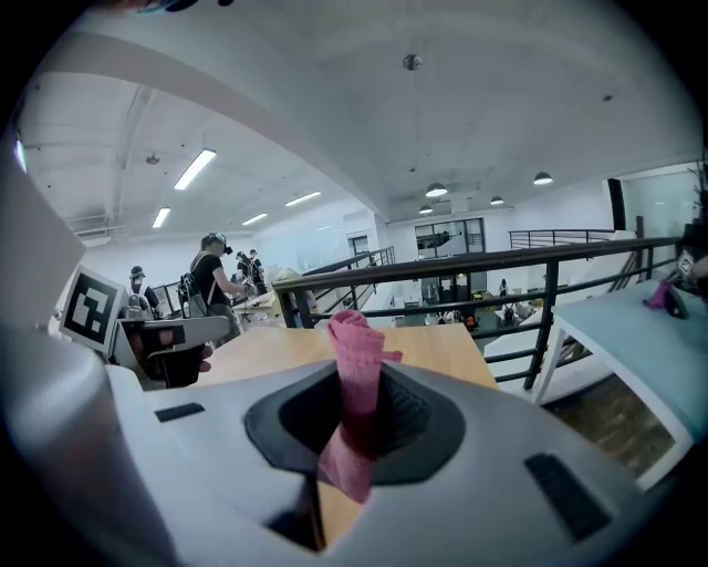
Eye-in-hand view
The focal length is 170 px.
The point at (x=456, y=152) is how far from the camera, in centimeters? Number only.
302.9
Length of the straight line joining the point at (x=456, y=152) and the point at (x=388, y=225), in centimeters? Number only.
329.6
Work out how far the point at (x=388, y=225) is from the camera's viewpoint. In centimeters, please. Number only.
593.3
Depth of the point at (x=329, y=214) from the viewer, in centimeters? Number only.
508.1
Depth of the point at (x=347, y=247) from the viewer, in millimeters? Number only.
5100
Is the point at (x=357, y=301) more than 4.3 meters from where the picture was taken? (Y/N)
N
